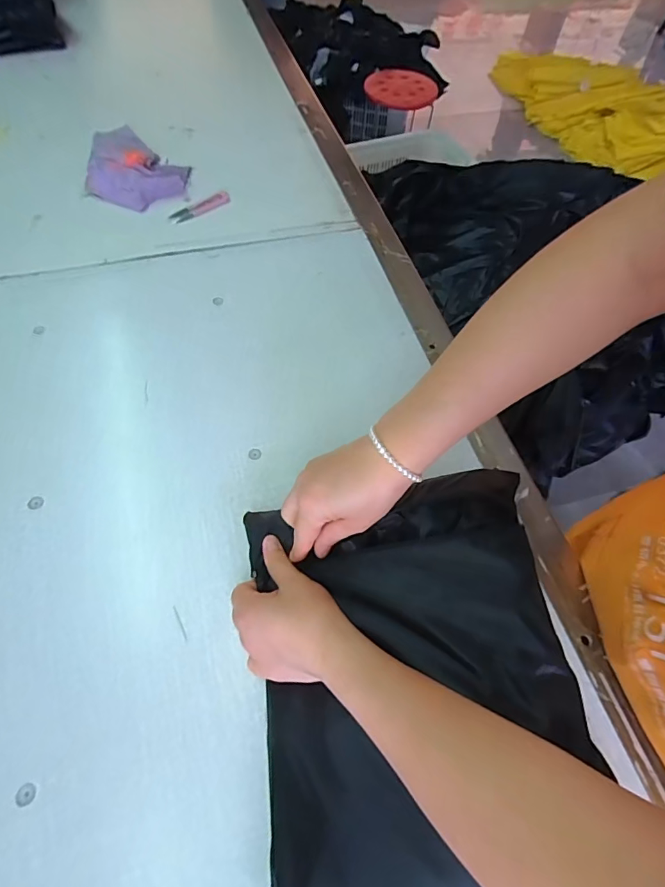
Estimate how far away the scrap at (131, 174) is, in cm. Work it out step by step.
Edges: (87, 169), (191, 169)
Physical span ≈ 17.0 cm
Span in pixels = 191 − 87 = 104 px
Focal length ≈ 450 px
Distance = focal length × physical span ÷ span in pixels = 450 × 17.0 ÷ 104 = 73.6 cm
